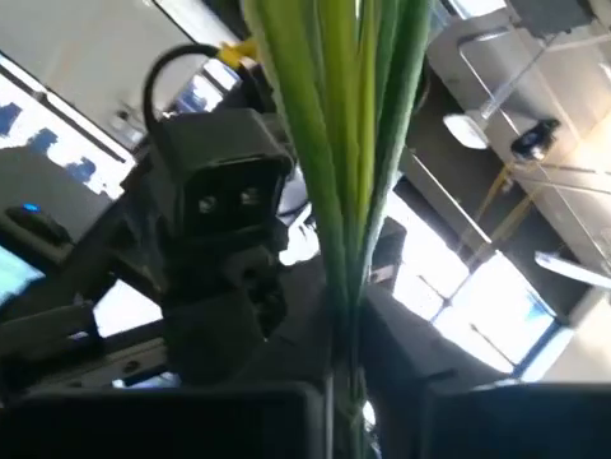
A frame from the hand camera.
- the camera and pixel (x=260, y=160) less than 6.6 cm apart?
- No.
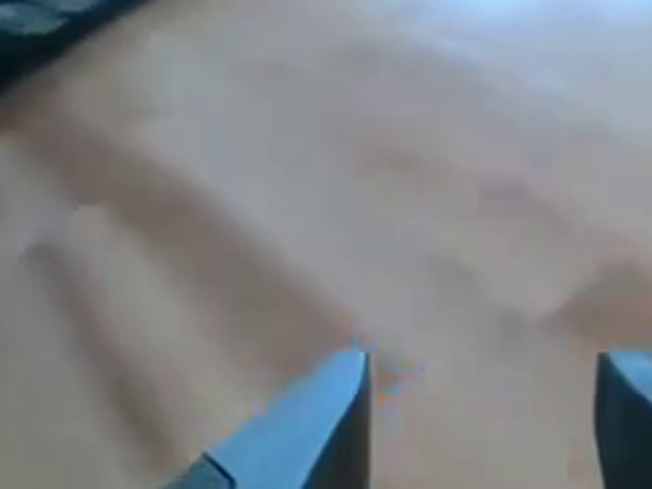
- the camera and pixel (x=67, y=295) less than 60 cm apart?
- Yes.
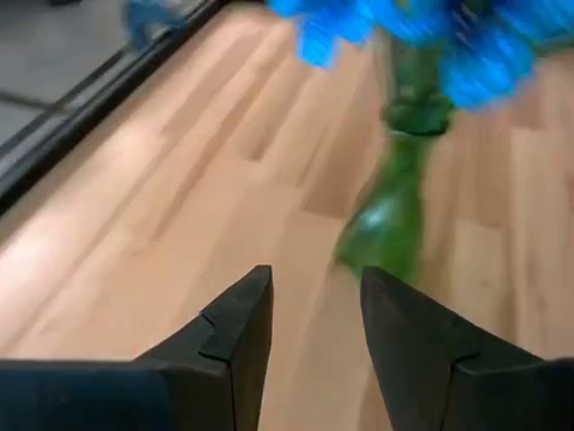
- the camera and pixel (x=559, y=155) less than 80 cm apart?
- Yes.
